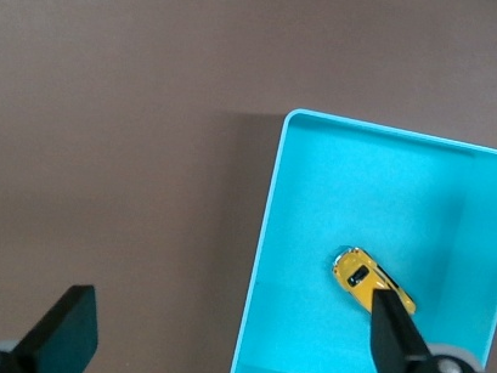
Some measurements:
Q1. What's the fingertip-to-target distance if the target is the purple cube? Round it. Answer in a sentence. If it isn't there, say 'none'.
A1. none

